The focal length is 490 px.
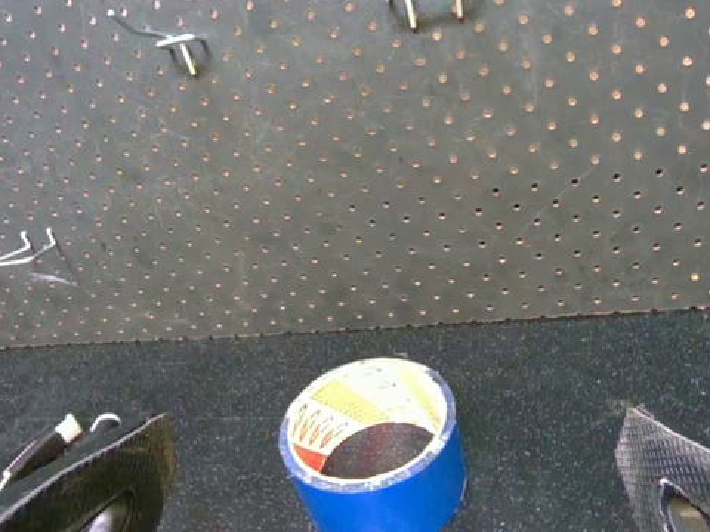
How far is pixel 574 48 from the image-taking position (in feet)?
0.888

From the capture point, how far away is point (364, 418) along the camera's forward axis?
0.295m

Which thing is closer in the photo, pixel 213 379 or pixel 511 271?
pixel 511 271

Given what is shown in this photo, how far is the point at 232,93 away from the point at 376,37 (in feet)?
0.354

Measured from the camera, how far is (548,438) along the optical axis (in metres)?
0.265

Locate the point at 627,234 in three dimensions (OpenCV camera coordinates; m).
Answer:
(0.183, -0.021, 0.310)

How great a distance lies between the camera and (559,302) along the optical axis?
0.345 meters

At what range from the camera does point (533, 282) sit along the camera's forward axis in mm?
344

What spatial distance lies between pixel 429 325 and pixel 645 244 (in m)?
0.166

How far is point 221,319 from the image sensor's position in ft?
1.423

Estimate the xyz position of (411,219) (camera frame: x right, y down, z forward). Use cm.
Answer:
(4.1, -3.3, 34.6)

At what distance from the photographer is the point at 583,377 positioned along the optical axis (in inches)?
11.69

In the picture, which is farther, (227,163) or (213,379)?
(213,379)

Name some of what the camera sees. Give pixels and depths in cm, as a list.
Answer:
- tape roll (372, 445): 29.4 cm

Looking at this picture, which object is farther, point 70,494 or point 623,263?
point 623,263

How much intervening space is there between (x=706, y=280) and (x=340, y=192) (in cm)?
26.1

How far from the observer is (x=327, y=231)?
0.369 metres

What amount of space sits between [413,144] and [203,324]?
0.249 m
